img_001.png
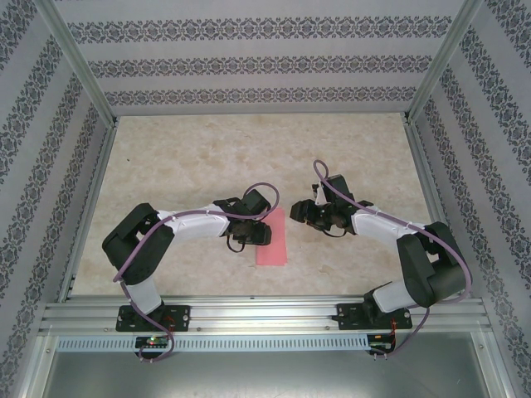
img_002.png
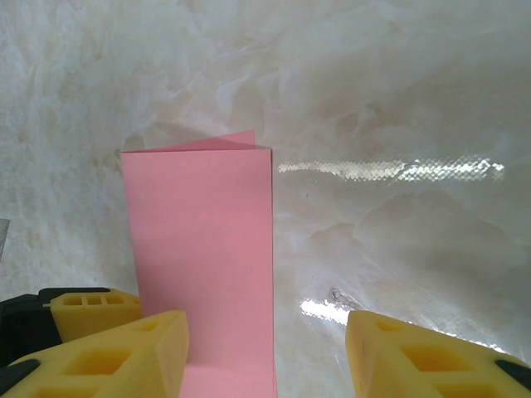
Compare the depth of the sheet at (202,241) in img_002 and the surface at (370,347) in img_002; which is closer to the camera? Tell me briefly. The surface at (370,347) in img_002 is nearer.
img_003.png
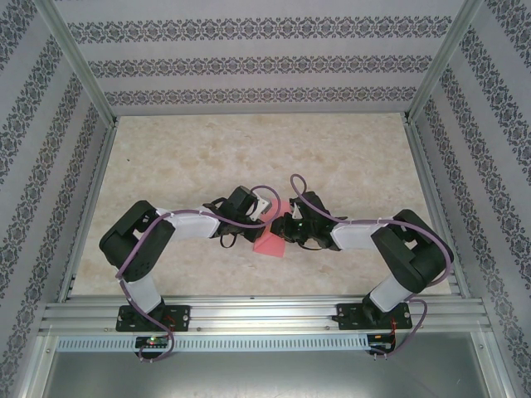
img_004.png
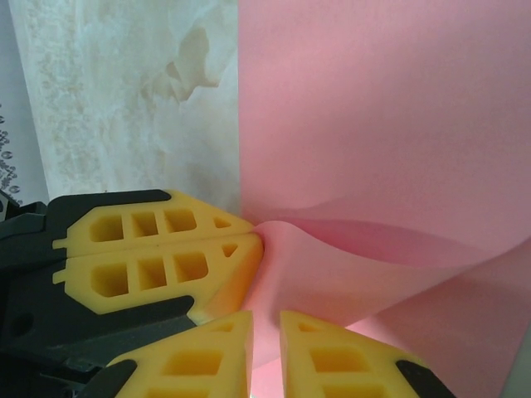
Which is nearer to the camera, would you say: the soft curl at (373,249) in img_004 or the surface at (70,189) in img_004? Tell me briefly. Should be the soft curl at (373,249) in img_004.
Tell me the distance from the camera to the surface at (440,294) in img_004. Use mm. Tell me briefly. About 78 mm.
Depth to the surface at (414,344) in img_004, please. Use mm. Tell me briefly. It's about 86 mm away.
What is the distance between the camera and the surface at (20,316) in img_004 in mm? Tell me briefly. Maybe 81 mm.
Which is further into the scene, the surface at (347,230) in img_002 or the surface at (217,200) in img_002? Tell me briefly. The surface at (217,200) in img_002, I'd say.
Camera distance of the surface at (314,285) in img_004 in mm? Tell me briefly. Roughly 95 mm.
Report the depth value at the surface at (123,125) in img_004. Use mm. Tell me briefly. 216 mm.
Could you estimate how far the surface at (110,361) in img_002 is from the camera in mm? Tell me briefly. Roughly 71 mm.
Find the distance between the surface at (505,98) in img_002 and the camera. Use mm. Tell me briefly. I'd estimate 90 mm.
